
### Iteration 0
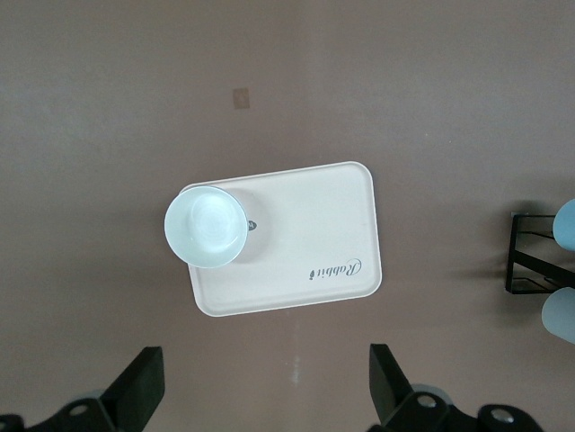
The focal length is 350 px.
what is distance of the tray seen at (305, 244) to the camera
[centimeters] Roughly 56.1 cm.
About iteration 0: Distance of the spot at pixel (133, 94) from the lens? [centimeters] Roughly 52.2 cm.

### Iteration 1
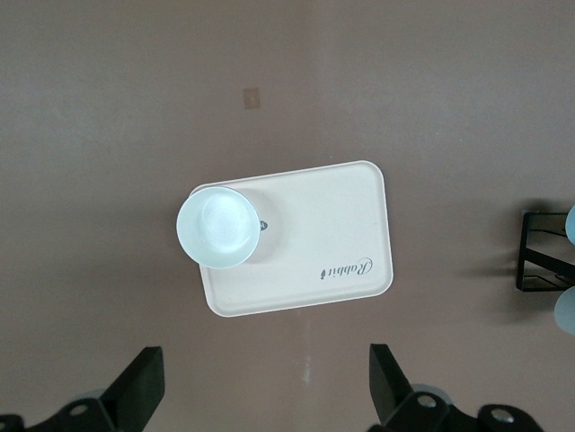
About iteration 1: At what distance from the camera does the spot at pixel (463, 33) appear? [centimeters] Roughly 50.9 cm.
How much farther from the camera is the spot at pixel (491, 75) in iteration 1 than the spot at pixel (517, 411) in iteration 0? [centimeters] 42.5 cm.
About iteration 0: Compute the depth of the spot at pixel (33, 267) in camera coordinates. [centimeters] Roughly 56.8 cm.
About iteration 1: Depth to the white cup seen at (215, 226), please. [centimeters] Roughly 53.9 cm.
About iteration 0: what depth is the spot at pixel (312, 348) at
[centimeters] Roughly 59.4 cm.
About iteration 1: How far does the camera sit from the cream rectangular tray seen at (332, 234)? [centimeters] Roughly 55.8 cm.
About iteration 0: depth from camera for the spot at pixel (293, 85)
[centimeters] Roughly 52.2 cm.
